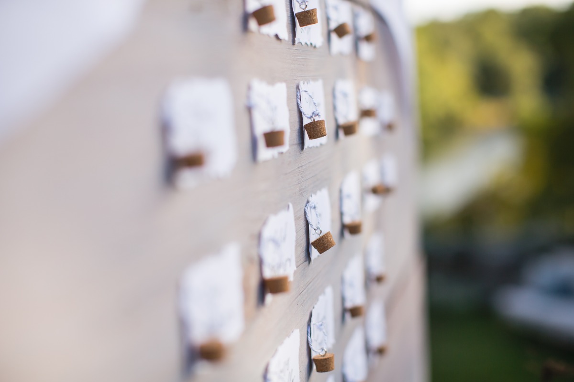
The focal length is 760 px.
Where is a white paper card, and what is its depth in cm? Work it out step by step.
Pixel: (201, 128)
Edge pixels: (195, 78), (205, 178)
Span in the image = sqrt((205 - 195)**2 + (178 - 78)**2) = 100 px
Actual span ~ 7.3 cm
Distance from the camera = focal length * actual span / span in the image = 760 * 7.3 / 100 = 55.5 cm
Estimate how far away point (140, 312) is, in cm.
51.0
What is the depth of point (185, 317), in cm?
54.6
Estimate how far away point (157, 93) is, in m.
0.511
